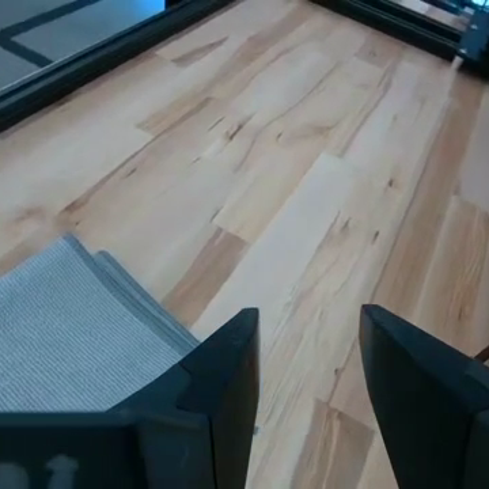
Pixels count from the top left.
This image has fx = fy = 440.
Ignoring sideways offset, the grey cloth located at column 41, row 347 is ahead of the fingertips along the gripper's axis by 11.0 centimetres.
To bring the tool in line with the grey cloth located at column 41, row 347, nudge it left.
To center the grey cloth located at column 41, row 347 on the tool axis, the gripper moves 13.5 centimetres to the left and 7.7 centimetres down.
